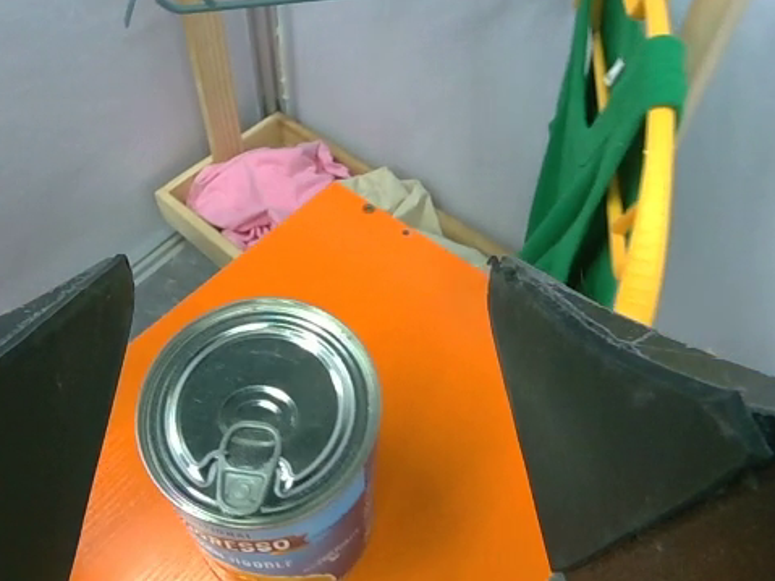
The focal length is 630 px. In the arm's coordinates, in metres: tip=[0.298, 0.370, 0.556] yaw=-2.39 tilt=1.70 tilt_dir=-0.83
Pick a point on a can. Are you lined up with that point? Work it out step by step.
Can: at (259, 400)
Going straight down, the gripper lands at: (323, 443)
Error right in the image: about -0.022 m
Error up in the image: about 0.016 m
Image right, in the arm's axes = (cos(yaw), sin(yaw)) = (cos(-2.39), sin(-2.39)) = (-0.731, -0.683)
Image up, in the arm's axes = (-sin(yaw), cos(yaw)) = (0.683, -0.731)
Move = error right * image right + error up * image up = -0.022 * (-0.731, -0.683) + 0.016 * (0.683, -0.731) = (0.027, 0.003) m
Goal = tip + move = (0.298, 0.370) + (0.027, 0.003) = (0.325, 0.373) m
Distance to move = sqrt(0.027^2 + 0.003^2) = 0.027 m
Lined up (within 0.02 m)? 0.027 >= 0.02, so no
